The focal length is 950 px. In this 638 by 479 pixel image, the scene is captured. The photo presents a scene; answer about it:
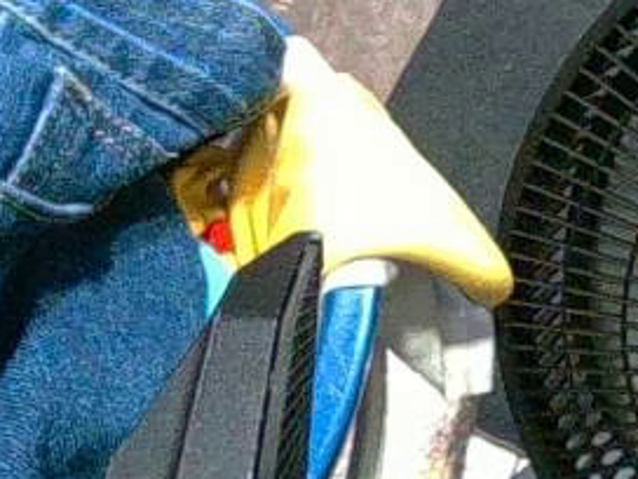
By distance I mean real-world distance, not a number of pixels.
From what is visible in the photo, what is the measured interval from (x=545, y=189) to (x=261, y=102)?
10.5cm

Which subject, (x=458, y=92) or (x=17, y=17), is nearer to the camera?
(x=17, y=17)

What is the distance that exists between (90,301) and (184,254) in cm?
2.9

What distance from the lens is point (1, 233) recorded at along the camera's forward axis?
0.186 metres

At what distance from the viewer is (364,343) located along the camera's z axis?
23.7 centimetres

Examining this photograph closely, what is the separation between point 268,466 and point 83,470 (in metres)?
0.110

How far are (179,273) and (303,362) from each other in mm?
130

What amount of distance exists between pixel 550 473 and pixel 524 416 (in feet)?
0.080

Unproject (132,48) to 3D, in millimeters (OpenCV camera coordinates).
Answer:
(-44, -45, 225)

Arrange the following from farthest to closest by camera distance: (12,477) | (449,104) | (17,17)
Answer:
(449,104), (17,17), (12,477)

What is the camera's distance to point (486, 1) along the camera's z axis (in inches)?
40.57

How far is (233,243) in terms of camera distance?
0.265m

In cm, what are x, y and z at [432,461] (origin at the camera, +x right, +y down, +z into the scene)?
(6.9, 13.1, 57.6)

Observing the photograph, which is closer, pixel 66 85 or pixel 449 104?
pixel 66 85

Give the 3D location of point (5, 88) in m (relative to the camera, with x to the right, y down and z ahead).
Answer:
(-0.063, -0.031, 0.195)

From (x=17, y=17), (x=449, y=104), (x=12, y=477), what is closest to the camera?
(x=12, y=477)

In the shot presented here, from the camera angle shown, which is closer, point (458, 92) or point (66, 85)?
point (66, 85)

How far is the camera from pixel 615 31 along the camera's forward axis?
27.3 centimetres

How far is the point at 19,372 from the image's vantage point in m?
0.186

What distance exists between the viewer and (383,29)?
1.009m

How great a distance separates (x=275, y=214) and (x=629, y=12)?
119mm

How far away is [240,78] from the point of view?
0.250 m

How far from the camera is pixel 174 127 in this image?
0.766ft
